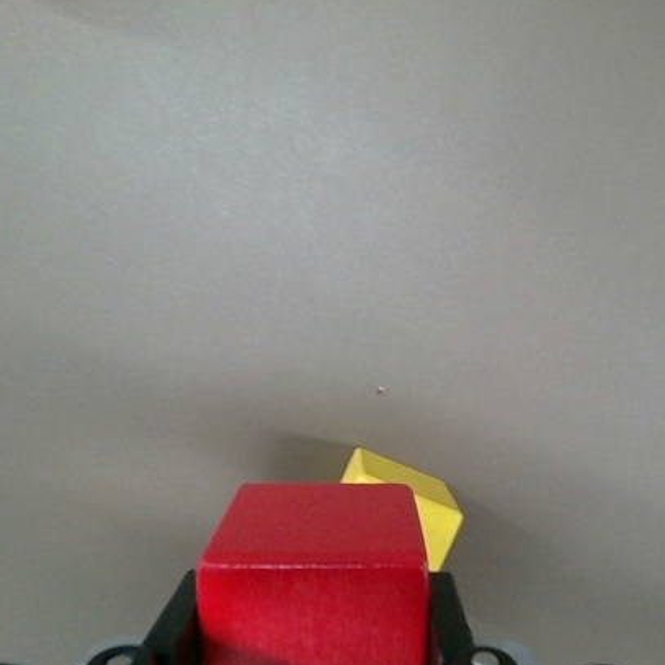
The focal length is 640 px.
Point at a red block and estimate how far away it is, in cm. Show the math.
Location: (311, 571)
Edge pixels: (200, 617), (427, 617)
Apparent size = 427 − 200 = 227 px
Physical size ≈ 4.9 cm
Distance from the camera = focal length × physical size / apparent size = 640 × 4.9 / 227 = 13.8 cm
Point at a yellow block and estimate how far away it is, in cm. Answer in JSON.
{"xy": [370, 469], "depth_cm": 28.5}
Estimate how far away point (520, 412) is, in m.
0.32
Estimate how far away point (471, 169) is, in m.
0.30
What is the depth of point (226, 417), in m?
0.31
